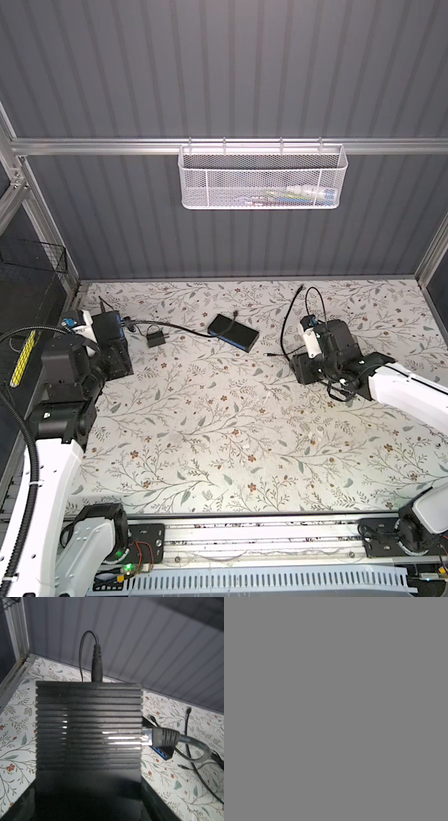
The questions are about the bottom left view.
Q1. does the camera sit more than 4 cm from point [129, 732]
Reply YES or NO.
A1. YES

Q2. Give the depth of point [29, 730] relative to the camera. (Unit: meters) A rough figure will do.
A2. 0.32

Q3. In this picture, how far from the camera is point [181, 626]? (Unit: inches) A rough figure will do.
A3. 18

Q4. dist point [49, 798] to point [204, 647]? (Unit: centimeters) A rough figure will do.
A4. 63

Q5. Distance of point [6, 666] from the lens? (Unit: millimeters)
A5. 409

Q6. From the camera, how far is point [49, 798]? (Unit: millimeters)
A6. 70

